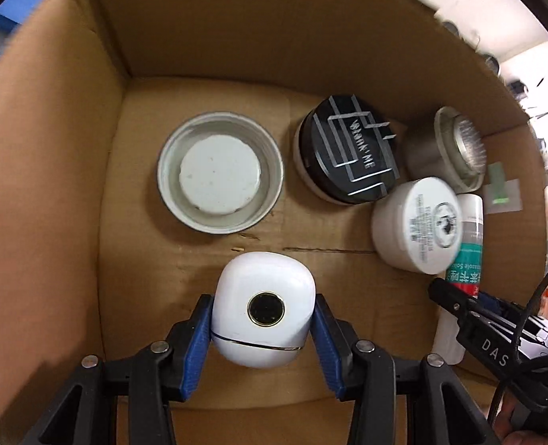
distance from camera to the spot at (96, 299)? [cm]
11.5
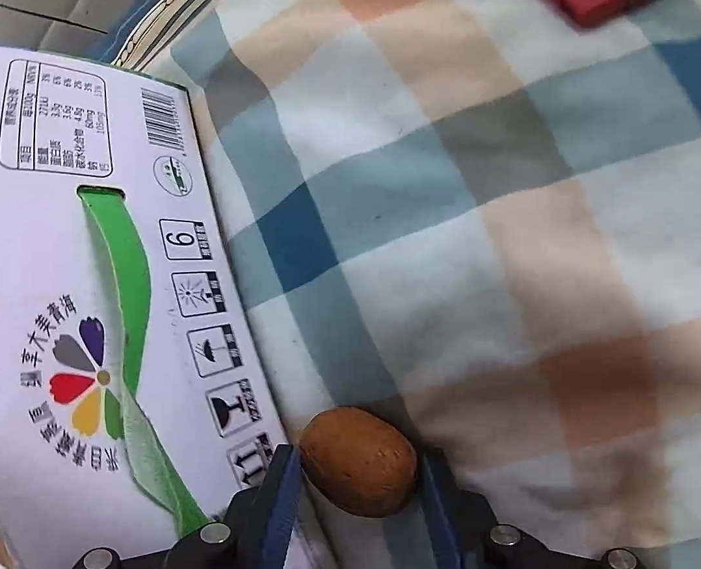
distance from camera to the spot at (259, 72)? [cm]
13.3
